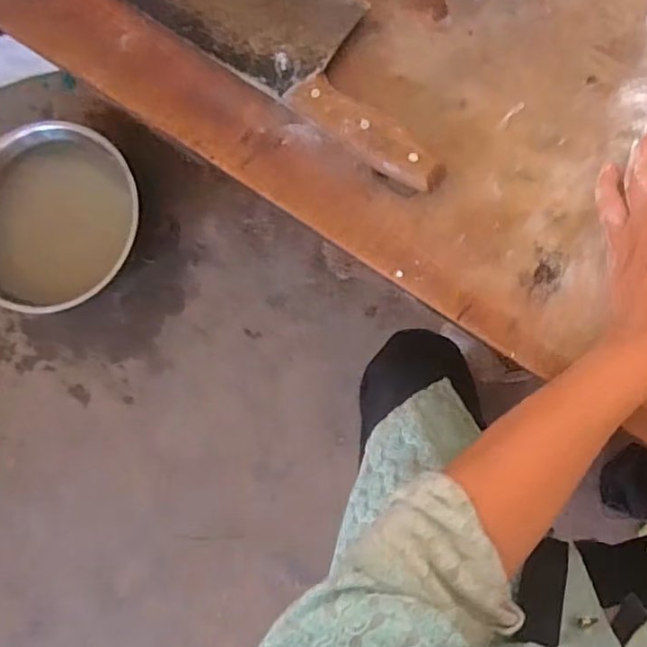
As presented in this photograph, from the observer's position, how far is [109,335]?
112.0cm

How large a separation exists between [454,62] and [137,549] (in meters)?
0.933

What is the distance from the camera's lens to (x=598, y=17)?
1.306 ft

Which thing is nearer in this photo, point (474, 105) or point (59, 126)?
point (474, 105)

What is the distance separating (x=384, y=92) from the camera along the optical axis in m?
0.429

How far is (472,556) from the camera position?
29.6cm

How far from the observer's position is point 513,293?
386 millimetres

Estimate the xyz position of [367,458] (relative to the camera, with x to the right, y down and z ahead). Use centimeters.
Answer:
(4.7, 13.1, 55.9)

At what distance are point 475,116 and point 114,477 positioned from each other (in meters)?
0.886

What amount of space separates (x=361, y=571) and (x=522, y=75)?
0.343m

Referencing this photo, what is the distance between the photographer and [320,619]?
281 mm

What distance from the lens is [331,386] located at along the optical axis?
1064mm

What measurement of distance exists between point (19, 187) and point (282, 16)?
784 mm

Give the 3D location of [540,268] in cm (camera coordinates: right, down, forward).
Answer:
(14.9, -3.7, 38.3)

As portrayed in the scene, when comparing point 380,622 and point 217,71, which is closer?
point 380,622

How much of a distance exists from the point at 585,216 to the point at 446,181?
9.8 centimetres

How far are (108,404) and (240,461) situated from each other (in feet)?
0.801

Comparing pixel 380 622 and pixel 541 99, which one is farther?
pixel 541 99

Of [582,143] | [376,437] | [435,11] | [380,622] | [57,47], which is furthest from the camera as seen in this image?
[376,437]

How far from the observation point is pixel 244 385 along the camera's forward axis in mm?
1056

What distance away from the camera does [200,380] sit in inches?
42.07

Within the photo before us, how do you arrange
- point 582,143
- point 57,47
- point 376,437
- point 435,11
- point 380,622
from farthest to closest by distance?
point 376,437, point 57,47, point 435,11, point 582,143, point 380,622

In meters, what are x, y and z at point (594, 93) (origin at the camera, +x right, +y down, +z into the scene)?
(0.191, -0.160, 0.394)
